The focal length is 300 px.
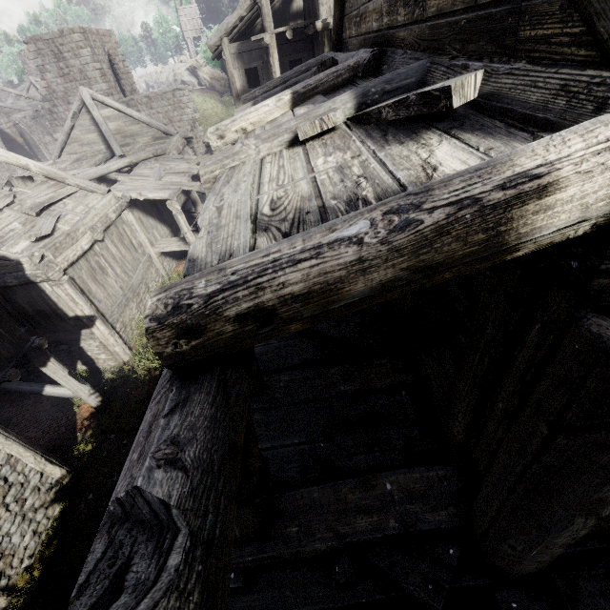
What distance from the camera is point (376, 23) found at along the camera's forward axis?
4238 mm

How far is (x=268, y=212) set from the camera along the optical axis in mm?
1951

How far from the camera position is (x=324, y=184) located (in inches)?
77.0

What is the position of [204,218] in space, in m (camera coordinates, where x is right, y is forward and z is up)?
(-0.71, 2.14, 0.61)

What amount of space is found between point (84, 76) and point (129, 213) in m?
19.0

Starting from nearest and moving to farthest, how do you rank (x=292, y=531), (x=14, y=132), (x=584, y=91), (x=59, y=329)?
1. (x=584, y=91)
2. (x=292, y=531)
3. (x=59, y=329)
4. (x=14, y=132)

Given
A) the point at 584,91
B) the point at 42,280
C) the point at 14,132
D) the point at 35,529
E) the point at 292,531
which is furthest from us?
the point at 14,132

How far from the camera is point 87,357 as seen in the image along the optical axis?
11602 millimetres

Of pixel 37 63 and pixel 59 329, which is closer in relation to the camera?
pixel 59 329

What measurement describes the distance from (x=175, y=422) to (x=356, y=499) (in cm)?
231

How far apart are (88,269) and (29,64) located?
206 feet

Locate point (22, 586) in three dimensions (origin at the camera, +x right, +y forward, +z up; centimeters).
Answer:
(-596, 644, -594)

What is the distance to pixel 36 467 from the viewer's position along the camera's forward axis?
729 centimetres

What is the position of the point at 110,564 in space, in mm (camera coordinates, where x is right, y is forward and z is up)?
(-663, 1038, -884)

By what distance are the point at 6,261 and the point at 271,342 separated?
955cm

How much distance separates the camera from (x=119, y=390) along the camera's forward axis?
10406 mm

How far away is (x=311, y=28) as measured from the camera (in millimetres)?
13359

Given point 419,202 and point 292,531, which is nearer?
point 419,202

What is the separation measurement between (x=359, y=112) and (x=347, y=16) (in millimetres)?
5209

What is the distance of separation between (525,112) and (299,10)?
23.7 metres

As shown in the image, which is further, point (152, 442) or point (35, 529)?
point (35, 529)

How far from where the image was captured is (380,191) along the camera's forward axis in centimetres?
163

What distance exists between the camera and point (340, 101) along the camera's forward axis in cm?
286
